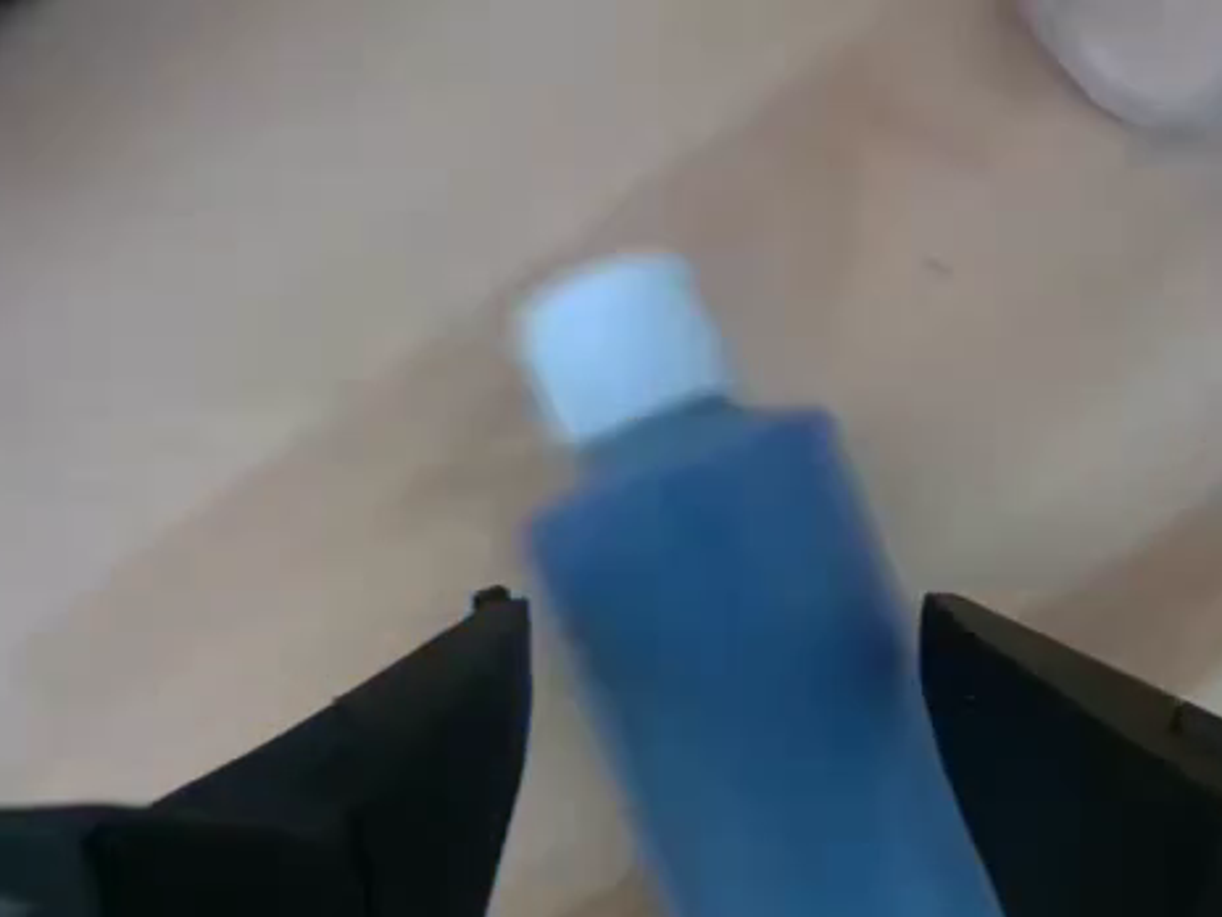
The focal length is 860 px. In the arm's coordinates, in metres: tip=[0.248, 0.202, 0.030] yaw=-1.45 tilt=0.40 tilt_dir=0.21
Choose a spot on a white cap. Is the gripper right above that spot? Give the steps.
White cap: pixel (620, 343)
Where the gripper would land: (743, 630)
Error right in the image ≈ -0.016 m
Error up in the image ≈ 0.037 m
Image right, in the arm's axes = (cos(yaw), sin(yaw)) = (cos(-1.45), sin(-1.45)) = (0.121, -0.993)
Image up, in the arm's axes = (-sin(yaw), cos(yaw)) = (0.993, 0.121)
Move = error right · image right + error up · image up = -0.016 · (0.121, -0.993) + 0.037 · (0.993, 0.121) = (0.035, 0.020) m
New position = tip + move = (0.248, 0.202) + (0.035, 0.020) = (0.283, 0.222) m
Distance to move = √(0.035² + 0.020²) = 0.040 m
Lined up (within 0.02 m)? 0.040 ≥ 0.02, so no
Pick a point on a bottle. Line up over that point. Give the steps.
Bottle: pixel (701, 552)
Where the gripper would land: (743, 630)
Error right in the image ≈ -0.005 m
Error up in the image ≈ 0.011 m
Image right, in the arm's axes = (cos(yaw), sin(yaw)) = (cos(-1.45), sin(-1.45)) = (0.121, -0.993)
Image up, in the arm's axes = (-sin(yaw), cos(yaw)) = (0.993, 0.121)
Move = error right · image right + error up · image up = -0.005 · (0.121, -0.993) + 0.011 · (0.993, 0.121) = (0.010, 0.006) m
New position = tip + move = (0.248, 0.202) + (0.010, 0.006) = (0.258, 0.208) m
Distance to move = √(0.010² + 0.006²) = 0.012 m
Lined up already (within 0.02 m)? 0.012 < 0.02, so yes
